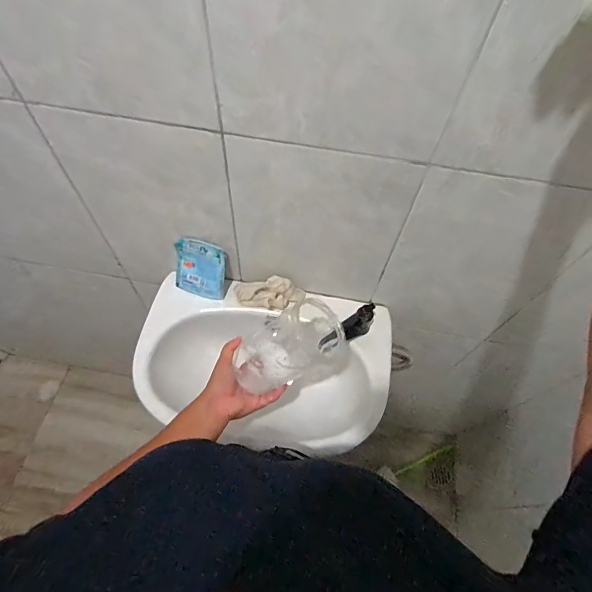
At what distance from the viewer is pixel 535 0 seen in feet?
0.97

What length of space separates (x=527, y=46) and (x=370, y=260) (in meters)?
0.34

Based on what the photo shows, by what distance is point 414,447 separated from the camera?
1315 millimetres

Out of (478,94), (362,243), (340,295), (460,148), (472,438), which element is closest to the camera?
(478,94)

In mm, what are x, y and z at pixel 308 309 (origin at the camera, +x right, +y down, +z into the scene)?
(24, 25, 708)

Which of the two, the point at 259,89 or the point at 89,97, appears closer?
the point at 259,89

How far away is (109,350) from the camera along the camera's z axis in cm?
148.4

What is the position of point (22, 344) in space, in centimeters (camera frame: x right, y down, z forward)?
(-94.5, 16.6, 132.4)

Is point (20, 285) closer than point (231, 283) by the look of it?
No

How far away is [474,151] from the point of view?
1.381 feet

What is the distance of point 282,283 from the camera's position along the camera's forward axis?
67.7 cm

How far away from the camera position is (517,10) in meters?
0.30

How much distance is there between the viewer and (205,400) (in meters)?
0.54

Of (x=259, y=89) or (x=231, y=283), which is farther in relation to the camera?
(x=231, y=283)

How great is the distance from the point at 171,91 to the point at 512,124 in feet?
1.19

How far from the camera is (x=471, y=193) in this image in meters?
0.47

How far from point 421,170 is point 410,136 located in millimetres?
48

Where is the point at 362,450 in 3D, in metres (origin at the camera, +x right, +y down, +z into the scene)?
(0.235, 0.550, 1.363)

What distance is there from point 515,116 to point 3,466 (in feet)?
5.24

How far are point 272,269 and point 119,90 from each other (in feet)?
1.13

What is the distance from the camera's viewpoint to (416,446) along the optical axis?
1.31 metres

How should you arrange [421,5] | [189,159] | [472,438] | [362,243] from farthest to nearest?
[472,438] > [362,243] > [189,159] > [421,5]

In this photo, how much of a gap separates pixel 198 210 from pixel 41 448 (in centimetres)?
130.6
